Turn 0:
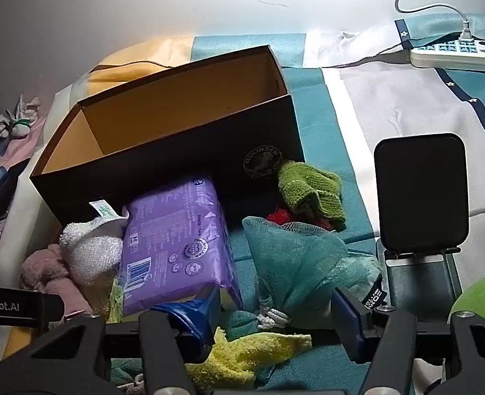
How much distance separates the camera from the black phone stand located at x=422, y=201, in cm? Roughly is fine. 24 cm
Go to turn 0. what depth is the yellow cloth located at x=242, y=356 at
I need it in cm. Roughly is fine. 23 cm
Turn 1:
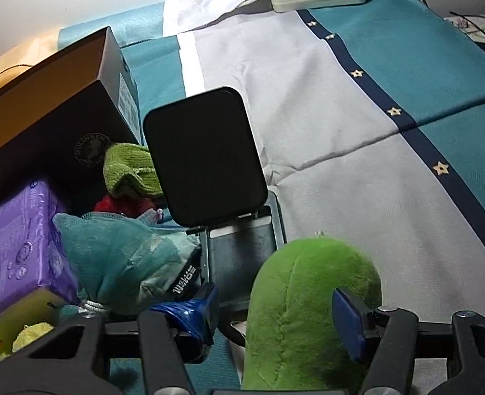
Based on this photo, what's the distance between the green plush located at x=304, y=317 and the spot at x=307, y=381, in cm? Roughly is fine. 3 cm
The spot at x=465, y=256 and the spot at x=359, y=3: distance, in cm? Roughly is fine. 48 cm
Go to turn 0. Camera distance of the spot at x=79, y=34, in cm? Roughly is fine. 73 cm
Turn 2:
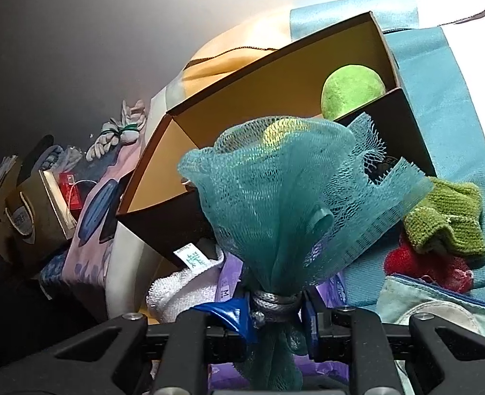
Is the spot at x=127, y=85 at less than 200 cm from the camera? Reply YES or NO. YES
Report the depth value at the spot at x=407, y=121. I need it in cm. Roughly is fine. 24 cm
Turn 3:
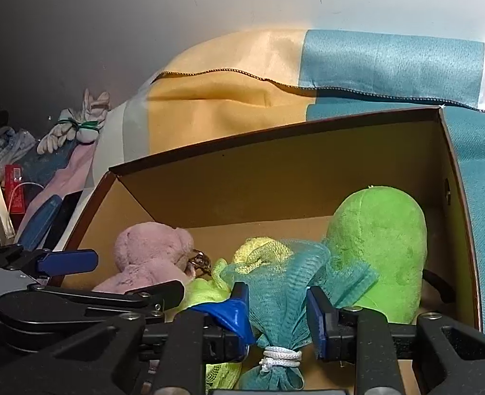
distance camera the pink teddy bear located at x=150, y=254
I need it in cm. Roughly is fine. 28 cm
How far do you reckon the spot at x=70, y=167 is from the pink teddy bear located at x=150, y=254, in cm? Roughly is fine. 54 cm
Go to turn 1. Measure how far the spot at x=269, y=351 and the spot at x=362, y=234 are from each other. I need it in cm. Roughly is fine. 13 cm
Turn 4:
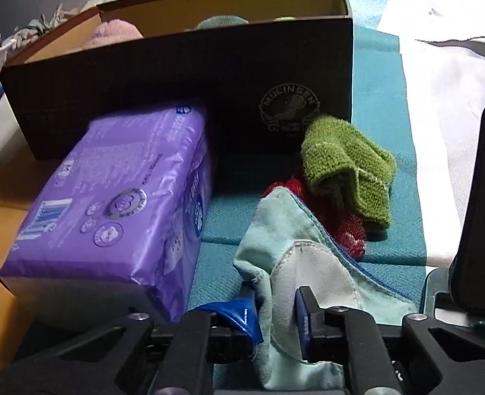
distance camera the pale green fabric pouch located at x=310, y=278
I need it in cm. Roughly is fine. 14 cm
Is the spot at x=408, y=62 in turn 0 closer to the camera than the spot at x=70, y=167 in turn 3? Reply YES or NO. YES
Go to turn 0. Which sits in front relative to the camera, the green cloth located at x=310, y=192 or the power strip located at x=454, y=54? The green cloth
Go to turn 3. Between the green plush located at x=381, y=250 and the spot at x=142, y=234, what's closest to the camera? The green plush located at x=381, y=250
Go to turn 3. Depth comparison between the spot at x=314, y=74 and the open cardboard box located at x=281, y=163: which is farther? The spot at x=314, y=74
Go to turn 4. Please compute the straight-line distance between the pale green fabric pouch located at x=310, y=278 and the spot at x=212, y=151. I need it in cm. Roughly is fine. 14 cm
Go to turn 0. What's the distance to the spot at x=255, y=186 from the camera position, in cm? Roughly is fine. 41 cm
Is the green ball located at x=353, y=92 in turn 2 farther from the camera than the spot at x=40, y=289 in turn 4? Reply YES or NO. YES
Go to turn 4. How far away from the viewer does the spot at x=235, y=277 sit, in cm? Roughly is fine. 20 cm
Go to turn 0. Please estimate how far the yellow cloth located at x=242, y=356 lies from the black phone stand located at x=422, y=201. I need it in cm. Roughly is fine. 17 cm
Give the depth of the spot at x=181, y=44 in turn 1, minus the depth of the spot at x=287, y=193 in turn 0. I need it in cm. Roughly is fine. 23 cm
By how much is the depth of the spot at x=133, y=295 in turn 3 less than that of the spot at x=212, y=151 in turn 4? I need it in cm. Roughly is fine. 7 cm
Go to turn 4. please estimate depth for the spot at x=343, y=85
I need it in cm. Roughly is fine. 24 cm
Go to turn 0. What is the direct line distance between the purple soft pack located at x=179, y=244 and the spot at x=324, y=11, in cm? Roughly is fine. 59 cm
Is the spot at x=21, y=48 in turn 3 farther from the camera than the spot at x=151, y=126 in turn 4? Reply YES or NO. YES
